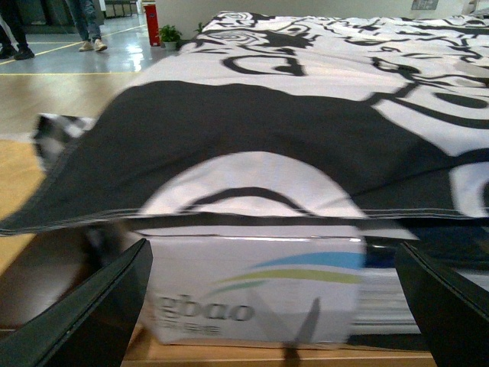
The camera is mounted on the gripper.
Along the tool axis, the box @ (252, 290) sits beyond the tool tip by 0.062 m.
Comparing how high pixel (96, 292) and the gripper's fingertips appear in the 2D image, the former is lower.
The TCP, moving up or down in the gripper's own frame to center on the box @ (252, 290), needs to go 0.090 m down.
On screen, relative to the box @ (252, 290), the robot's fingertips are higher.
